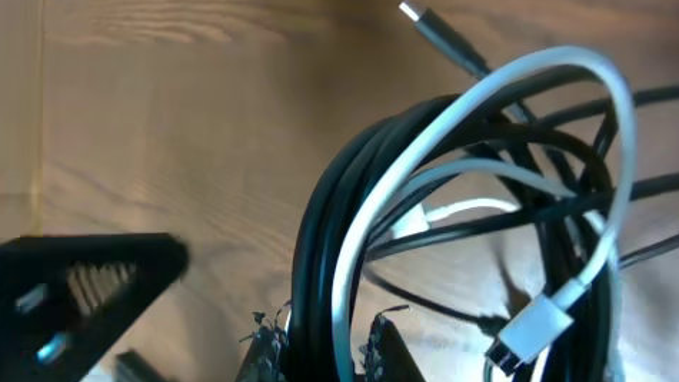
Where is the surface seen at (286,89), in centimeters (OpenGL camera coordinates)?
(-4.4, 8.4, -38.2)

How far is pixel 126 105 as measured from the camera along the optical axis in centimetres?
56.3

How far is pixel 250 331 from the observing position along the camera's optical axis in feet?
1.40

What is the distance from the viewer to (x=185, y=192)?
0.49 m

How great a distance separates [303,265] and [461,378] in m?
0.24

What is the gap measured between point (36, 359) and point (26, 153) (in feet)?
2.44

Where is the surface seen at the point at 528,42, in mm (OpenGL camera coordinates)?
(103, 81, -260)

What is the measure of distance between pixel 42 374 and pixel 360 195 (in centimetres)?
15.6

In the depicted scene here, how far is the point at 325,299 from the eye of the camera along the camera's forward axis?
0.276 feet

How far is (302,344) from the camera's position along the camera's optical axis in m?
0.08

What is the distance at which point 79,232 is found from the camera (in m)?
0.68

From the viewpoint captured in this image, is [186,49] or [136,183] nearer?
[186,49]

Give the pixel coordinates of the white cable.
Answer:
(446,118)

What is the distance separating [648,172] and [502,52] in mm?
98

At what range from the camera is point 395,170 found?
0.09 metres

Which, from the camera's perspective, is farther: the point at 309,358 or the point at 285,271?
the point at 285,271

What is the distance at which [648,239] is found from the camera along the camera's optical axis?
22.9 cm

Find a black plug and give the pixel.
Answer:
(432,29)

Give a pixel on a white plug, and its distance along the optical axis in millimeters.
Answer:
[532,329], 125 millimeters

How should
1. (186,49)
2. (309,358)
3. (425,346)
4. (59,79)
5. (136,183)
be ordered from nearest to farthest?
(309,358) → (425,346) → (186,49) → (136,183) → (59,79)
